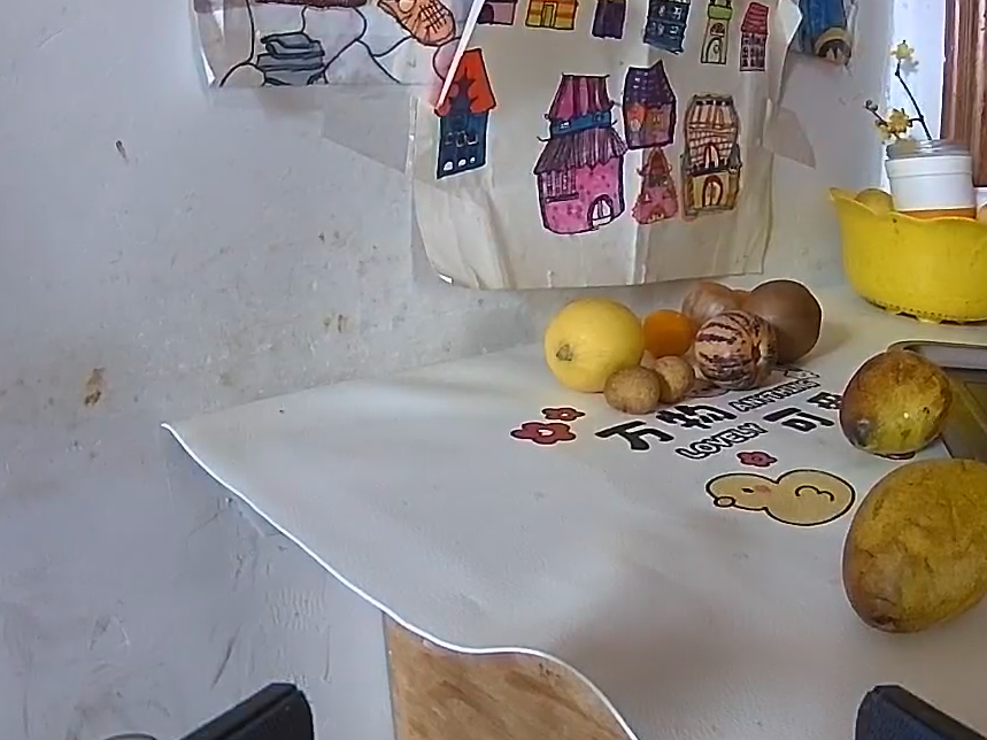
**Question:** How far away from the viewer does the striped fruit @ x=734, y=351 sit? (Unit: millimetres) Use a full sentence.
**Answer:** The camera is separated from the striped fruit @ x=734, y=351 by 490 millimetres.

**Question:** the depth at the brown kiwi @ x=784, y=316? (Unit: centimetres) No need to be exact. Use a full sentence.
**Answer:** From the lens, the brown kiwi @ x=784, y=316 is about 55 centimetres away.

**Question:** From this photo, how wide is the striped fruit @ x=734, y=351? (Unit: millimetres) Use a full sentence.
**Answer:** The width across the striped fruit @ x=734, y=351 works out to 56 millimetres.

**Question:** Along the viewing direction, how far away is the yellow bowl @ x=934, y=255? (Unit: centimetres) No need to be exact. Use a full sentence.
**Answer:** From where the picture was taken, the yellow bowl @ x=934, y=255 is about 67 centimetres away.

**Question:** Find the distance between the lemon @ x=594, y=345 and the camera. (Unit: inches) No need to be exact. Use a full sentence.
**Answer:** In this image, the depth of the lemon @ x=594, y=345 is roughly 18 inches.

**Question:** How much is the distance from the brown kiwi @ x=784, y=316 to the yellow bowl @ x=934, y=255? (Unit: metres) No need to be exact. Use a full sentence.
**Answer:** In the real scene, the brown kiwi @ x=784, y=316 and the yellow bowl @ x=934, y=255 are separated by 0.22 metres, point to point.

